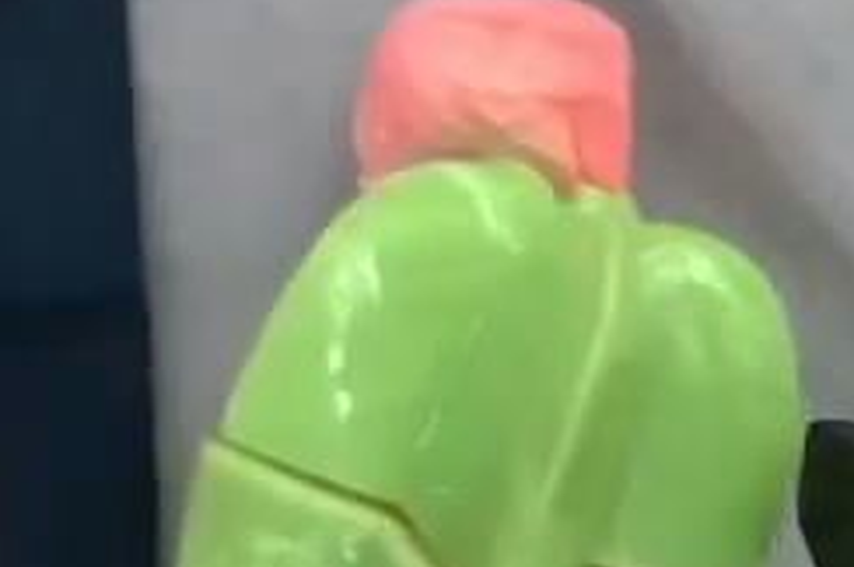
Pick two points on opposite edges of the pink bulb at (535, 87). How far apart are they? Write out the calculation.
Actual size ≈ 3.0 cm
Edges: (362, 83), (632, 90)
Apparent size = √((632 - 362)² + (90 - 83)²) = 270 px
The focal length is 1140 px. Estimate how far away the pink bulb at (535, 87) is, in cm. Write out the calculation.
Distance from the camera = focal length × actual size / apparent size = 1140 × 3.0 / 270 = 12.7 cm
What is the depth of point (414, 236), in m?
0.108
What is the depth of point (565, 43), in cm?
12.2
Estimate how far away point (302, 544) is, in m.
0.110
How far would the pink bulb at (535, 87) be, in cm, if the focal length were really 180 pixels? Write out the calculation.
Distance from the camera = focal length × actual size / apparent size = 180 × 3.0 / 270 = 2.0 cm
